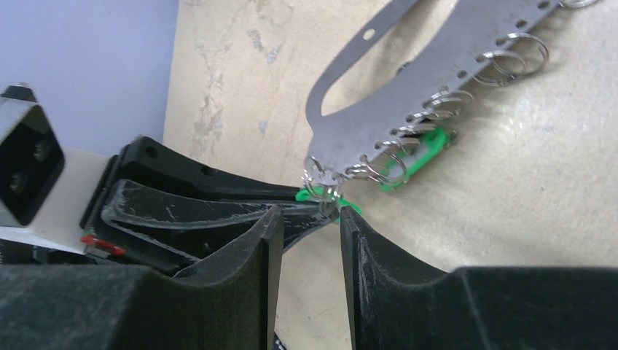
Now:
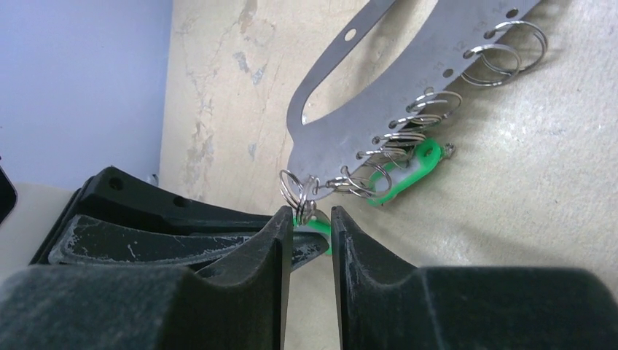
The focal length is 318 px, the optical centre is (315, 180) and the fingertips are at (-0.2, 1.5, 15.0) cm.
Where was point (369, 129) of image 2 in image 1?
[387, 122]
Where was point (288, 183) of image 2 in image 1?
[309, 169]
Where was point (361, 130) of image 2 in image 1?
[379, 122]
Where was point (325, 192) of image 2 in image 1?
[344, 177]
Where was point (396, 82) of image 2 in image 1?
[413, 81]
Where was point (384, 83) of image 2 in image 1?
[402, 81]
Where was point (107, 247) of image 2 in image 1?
[150, 208]
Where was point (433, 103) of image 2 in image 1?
[447, 101]
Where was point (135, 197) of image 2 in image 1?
[168, 165]
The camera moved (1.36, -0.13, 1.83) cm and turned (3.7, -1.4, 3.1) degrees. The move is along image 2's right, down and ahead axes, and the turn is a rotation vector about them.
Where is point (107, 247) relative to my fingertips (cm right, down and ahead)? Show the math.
Match in image 1: (150, 208)
Lens distortion: small
Without the rotation = (150, 208) rotated by (-3.7, 1.4, -3.1) degrees = (161, 237)
Shift in x = 161 - 107 = 54 px
Pixels from centre = 161 - 315 = -154 px
Depth = (focal length * move right - pixels from centre * move ahead) / shift = (318 * 1.36 - (-154) * 1.83) / 54 = (432.48 - (-281.82)) / 54 = 714.3 / 54 = 13.2 cm
Right of the camera = (x - centre x) * depth / focal length = (107 - 315) * 13.2 / 318 = -8.6 cm
Down from the camera = (y - centre y) * depth / focal length = (247 - 180) * 13.2 / 318 = 2.8 cm
Offset = (right, down, depth) - fingertips = (-8.6, 2.8, 13.2) - (-0.2, 1.5, 15.0) = (-8.4, 1.3, -1.8) cm
Would closing now pinch that exact spot? no
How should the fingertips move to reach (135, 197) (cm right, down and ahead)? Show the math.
Match in image 1: (168, 165)
Lens distortion: small
Without the rotation = (168, 165) rotated by (-3.7, 1.4, -3.1) degrees = (177, 193)
Shift in x = 177 - 135 = 42 px
Pixels from centre = 177 - 315 = -138 px
Depth = (focal length * move right - pixels from centre * move ahead) / shift = (318 * 1.36 - (-138) * 1.83) / 42 = (432.48 - (-252.54)) / 42 = 685.02 / 42 = 16.3 cm
Right of the camera = (x - centre x) * depth / focal length = (135 - 315) * 16.3 / 318 = -9.2 cm
Down from the camera = (y - centre y) * depth / focal length = (197 - 180) * 16.3 / 318 = 0.9 cm
Offset = (right, down, depth) - fingertips = (-9.2, 0.9, 16.3) - (-0.2, 1.5, 15.0) = (-9.0, -0.6, 1.3) cm
Would closing now pinch that exact spot? no
